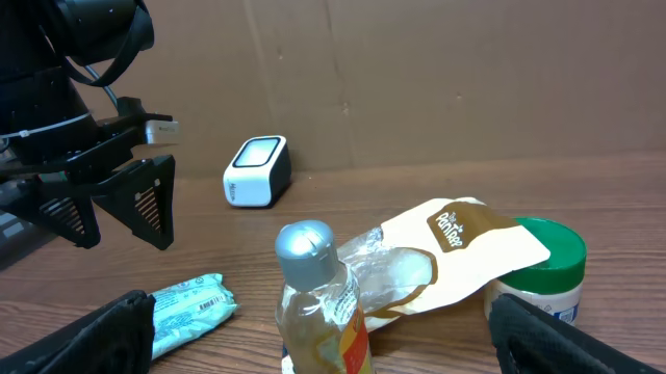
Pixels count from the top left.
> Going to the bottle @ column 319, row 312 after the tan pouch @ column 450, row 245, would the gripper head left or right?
Left.
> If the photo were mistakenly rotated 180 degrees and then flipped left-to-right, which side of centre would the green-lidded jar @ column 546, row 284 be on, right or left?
Right.
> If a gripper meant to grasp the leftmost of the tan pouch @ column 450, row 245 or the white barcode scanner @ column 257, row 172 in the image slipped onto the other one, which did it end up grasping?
The tan pouch.
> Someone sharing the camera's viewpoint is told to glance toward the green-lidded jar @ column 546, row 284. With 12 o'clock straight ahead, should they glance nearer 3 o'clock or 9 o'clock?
3 o'clock.
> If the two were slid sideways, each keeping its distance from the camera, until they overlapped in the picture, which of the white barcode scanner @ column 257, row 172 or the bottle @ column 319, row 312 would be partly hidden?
The white barcode scanner.
